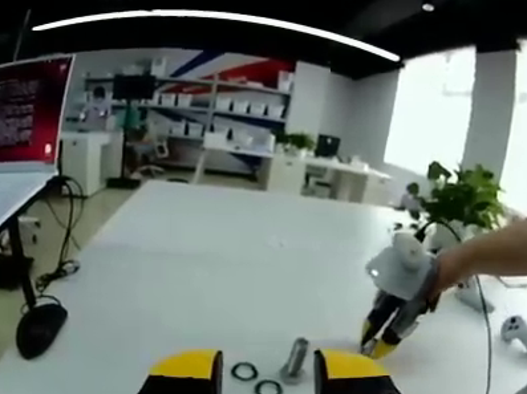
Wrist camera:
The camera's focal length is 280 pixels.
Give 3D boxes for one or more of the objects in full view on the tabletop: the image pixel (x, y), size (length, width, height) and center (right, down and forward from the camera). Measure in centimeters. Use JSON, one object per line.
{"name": "metal cylinder", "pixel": [291, 372], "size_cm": [2.5, 1.1, 6.5], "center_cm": [3.8, 20.1, 29.9]}

